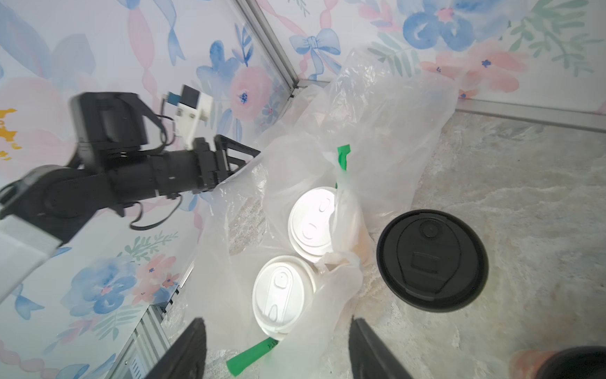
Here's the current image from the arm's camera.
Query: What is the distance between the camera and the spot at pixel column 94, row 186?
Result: 22.6 cm
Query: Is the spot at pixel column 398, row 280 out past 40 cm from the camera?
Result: no
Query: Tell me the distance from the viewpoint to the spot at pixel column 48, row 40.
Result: 32.8 cm
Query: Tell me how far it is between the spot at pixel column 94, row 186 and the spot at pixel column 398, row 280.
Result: 31.7 cm
